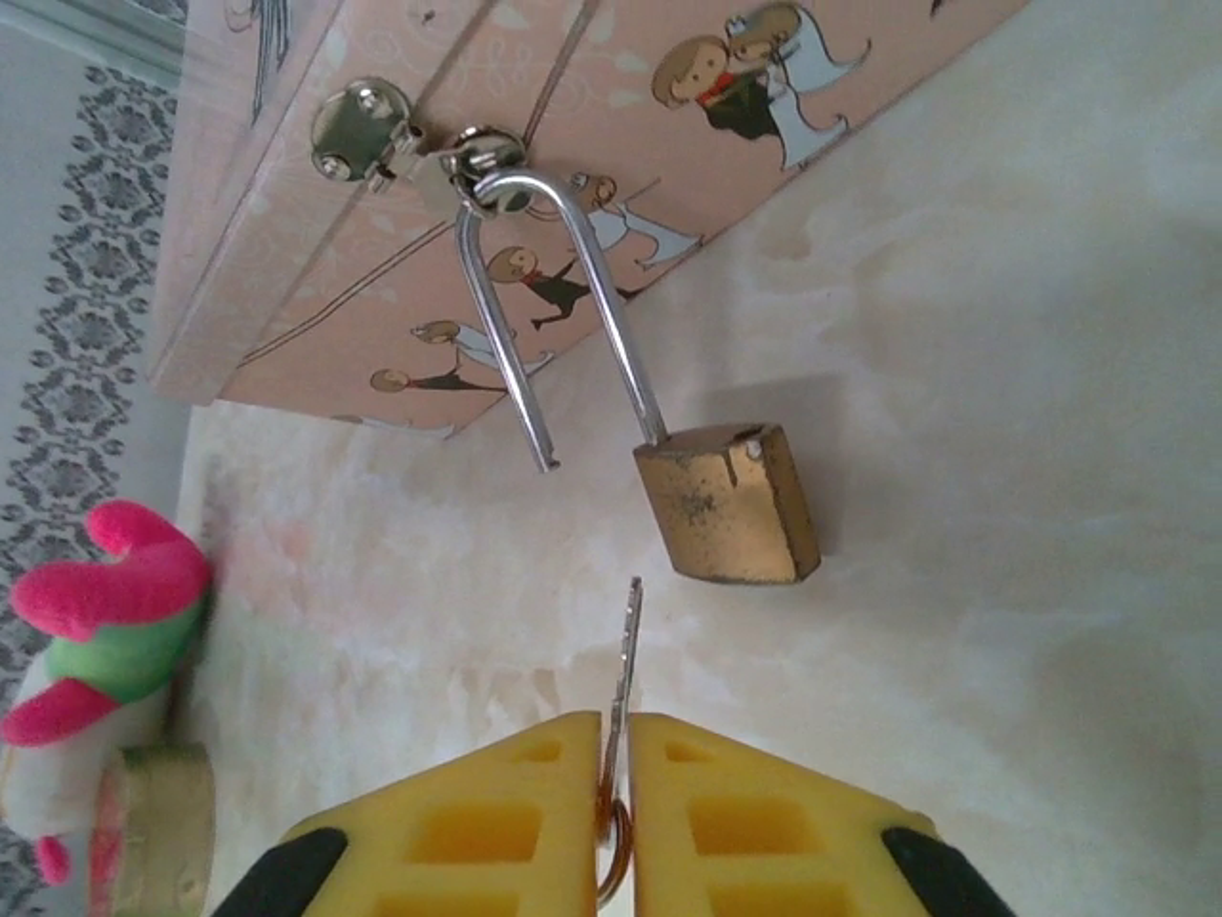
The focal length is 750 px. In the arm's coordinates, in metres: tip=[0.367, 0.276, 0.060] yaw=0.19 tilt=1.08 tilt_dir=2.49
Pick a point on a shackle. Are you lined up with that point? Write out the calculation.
Shackle: at (506, 182)
Where the gripper would land if lowered vertically: (845, 730)
Error right in the picture ≈ -0.019 m
Error up in the picture ≈ 0.089 m
Picture right, in the arm's axes = (cos(yaw), sin(yaw)) = (cos(0.19), sin(0.19)) = (0.982, 0.189)
Picture up, in the arm's axes = (-sin(yaw), cos(yaw)) = (-0.189, 0.982)
Move = error right × picture right + error up × picture up = -0.019 × (0.982, 0.189) + 0.089 × (-0.189, 0.982) = (-0.035, 0.084) m
Goal = tip + move = (0.367, 0.276) + (-0.035, 0.084) = (0.332, 0.360) m
Distance to move = √((-0.035)² + 0.084²) = 0.091 m
Lined up (within 0.02 m)? 0.091 ≥ 0.02, so no
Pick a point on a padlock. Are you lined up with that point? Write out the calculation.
Padlock: at (722, 486)
Where the gripper would land if lowered vertically: (845, 730)
Error right in the picture ≈ -0.006 m
Error up in the picture ≈ 0.040 m
Picture right, in the arm's axes = (cos(yaw), sin(yaw)) = (cos(0.19), sin(0.19)) = (0.982, 0.189)
Picture up, in the arm's axes = (-sin(yaw), cos(yaw)) = (-0.189, 0.982)
Move = error right × picture right + error up × picture up = -0.006 × (0.982, 0.189) + 0.040 × (-0.189, 0.982) = (-0.013, 0.038) m
Goal = tip + move = (0.367, 0.276) + (-0.013, 0.038) = (0.354, 0.314) m
Distance to move = √((-0.013)² + 0.038²) = 0.040 m
Lined up (within 0.02 m)? 0.040 ≥ 0.02, so no
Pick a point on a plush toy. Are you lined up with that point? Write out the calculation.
Plush toy: at (121, 619)
Where the gripper would land if lowered vertically: (845, 730)
Error right in the picture ≈ -0.400 m
Error up in the picture ≈ 0.035 m
Picture right, in the arm's axes = (cos(yaw), sin(yaw)) = (cos(0.19), sin(0.19)) = (0.982, 0.189)
Picture up, in the arm's axes = (-sin(yaw), cos(yaw)) = (-0.189, 0.982)
Move = error right × picture right + error up × picture up = -0.400 × (0.982, 0.189) + 0.035 × (-0.189, 0.982) = (-0.399, -0.041) m
Goal = tip + move = (0.367, 0.276) + (-0.399, -0.041) = (-0.032, 0.235) m
Distance to move = √((-0.399)² + (-0.041)²) = 0.401 m
Lined up (within 0.02 m)? 0.401 ≥ 0.02, so no
